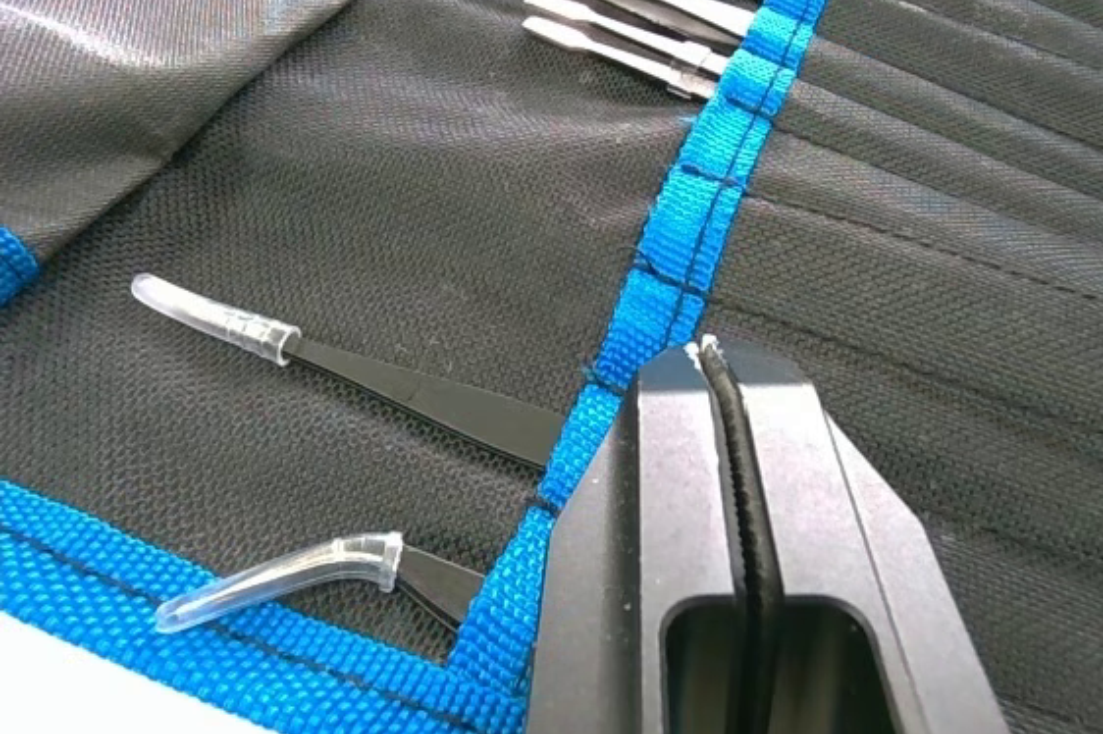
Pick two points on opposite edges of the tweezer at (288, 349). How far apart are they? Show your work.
Real size ≈ 6.4 cm
Edges: (133, 295), (554, 442)
Size in the image = √((554 − 133)² + (442 − 295)²) = 446 px
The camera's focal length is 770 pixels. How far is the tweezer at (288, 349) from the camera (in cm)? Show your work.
Distance = focal length × real size ÷ size in the image = 770 × 6.4 ÷ 446 = 11.0 cm
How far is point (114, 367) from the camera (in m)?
0.105
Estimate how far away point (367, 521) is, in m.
0.098
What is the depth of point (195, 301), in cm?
11.0
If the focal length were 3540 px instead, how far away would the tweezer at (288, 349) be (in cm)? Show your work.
Distance = focal length × real size ÷ size in the image = 3540 × 6.4 ÷ 446 = 50.8 cm
